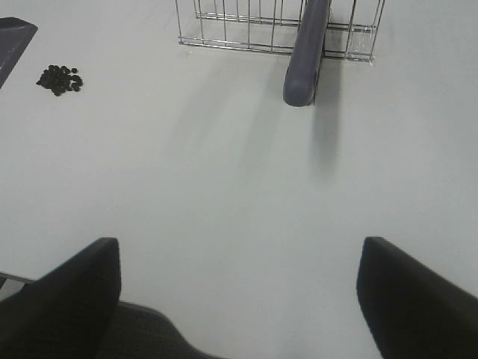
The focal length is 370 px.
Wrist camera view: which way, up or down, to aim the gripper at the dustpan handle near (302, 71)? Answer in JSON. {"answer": "up"}
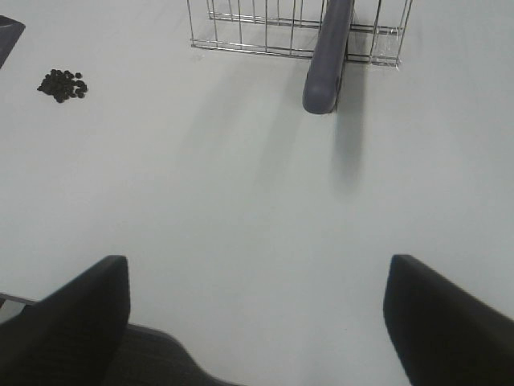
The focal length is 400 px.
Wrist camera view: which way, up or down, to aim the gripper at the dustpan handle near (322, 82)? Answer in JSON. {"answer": "up"}
